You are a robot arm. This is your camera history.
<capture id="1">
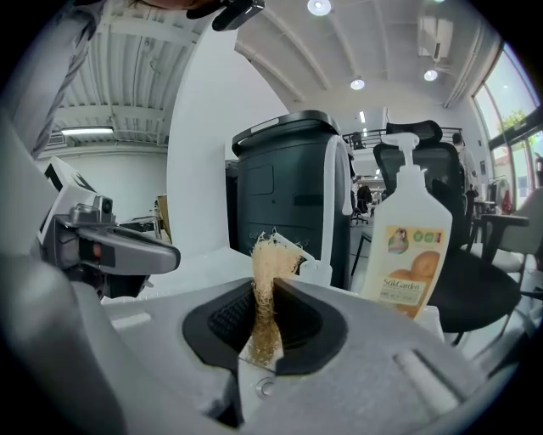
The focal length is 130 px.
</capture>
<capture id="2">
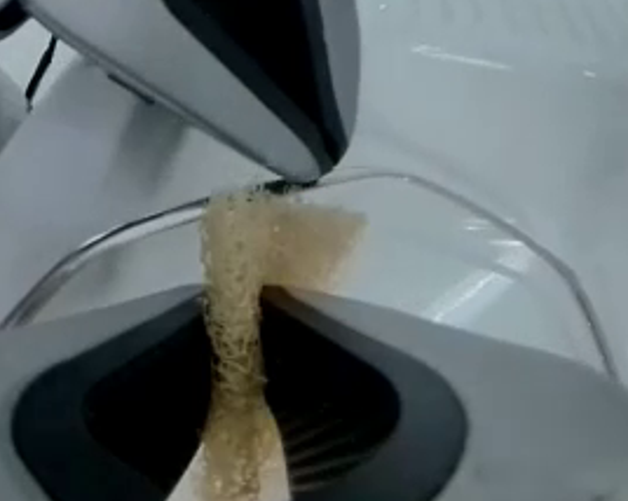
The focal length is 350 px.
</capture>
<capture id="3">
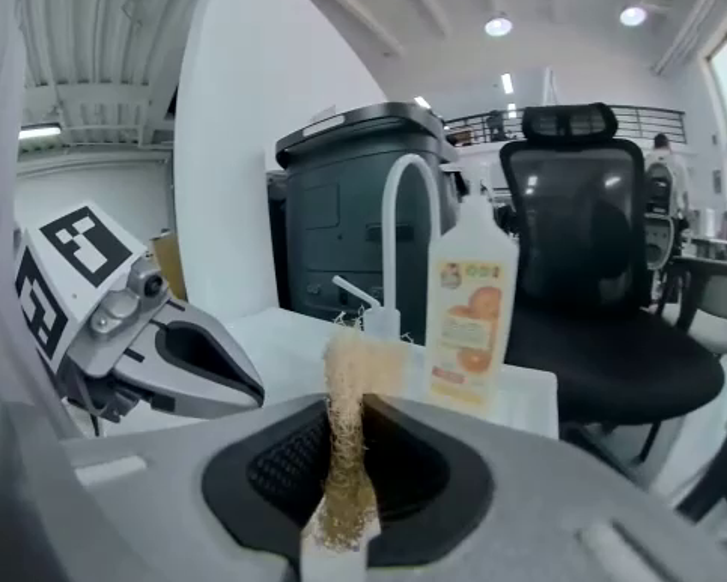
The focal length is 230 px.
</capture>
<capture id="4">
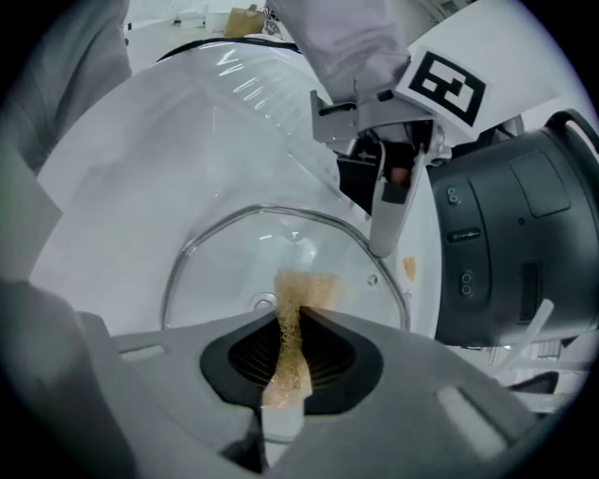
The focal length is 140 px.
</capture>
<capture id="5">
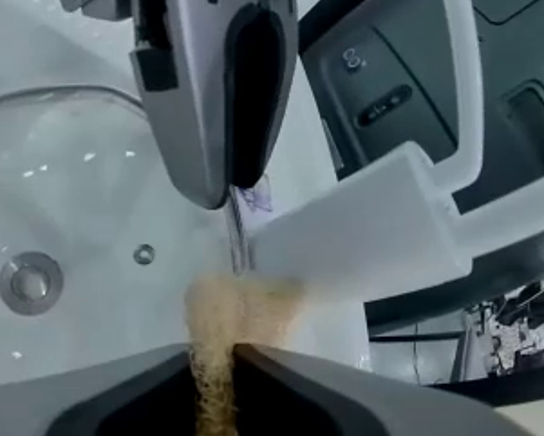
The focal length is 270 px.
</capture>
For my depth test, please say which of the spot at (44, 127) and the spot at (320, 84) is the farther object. That's the spot at (320, 84).
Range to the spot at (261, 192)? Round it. Depth: 21 centimeters.
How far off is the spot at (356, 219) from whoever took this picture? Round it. Looks like 10 centimeters.
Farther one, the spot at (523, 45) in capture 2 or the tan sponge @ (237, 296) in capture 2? The spot at (523, 45) in capture 2 lies farther out.
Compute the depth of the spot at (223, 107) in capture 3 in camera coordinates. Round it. Looks like 47 centimeters.
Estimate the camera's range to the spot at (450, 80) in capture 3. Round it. It's roughly 397 centimeters from the lens.
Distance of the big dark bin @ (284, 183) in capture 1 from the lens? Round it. Somewhere near 49 centimeters.
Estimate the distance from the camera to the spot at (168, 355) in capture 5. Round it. About 9 centimeters.
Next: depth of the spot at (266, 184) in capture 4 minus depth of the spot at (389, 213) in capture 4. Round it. Just about 10 centimeters.
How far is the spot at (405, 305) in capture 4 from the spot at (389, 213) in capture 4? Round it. Estimated: 15 centimeters.
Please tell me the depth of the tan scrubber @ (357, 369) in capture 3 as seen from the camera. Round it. Approximately 11 centimeters.
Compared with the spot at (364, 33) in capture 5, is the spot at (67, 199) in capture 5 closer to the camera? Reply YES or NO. YES
